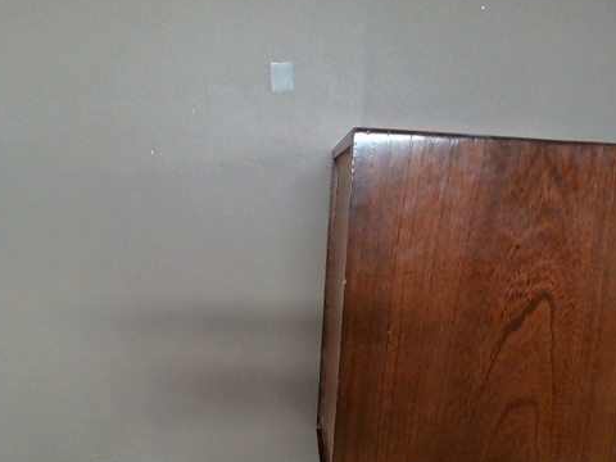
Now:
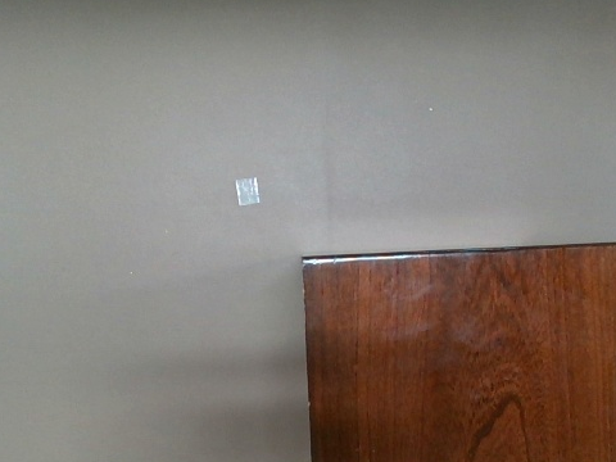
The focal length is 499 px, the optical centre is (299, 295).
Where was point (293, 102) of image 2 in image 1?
out of view
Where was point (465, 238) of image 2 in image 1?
hidden
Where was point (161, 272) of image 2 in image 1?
[184, 155]
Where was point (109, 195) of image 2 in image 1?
[135, 65]
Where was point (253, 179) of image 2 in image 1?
[289, 63]
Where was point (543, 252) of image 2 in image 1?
[600, 148]
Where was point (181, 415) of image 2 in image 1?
[193, 305]
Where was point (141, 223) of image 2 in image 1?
[167, 100]
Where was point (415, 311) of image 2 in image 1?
[463, 196]
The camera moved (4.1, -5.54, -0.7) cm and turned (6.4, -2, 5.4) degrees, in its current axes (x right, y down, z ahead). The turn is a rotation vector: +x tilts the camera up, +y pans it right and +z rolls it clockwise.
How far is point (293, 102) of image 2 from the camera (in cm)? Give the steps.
Match in image 1: out of view, so can't triangulate
Estimated depth: about 56.6 cm
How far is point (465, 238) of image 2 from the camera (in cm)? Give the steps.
Match in image 1: hidden, so can't triangulate
Estimated depth: about 58.1 cm
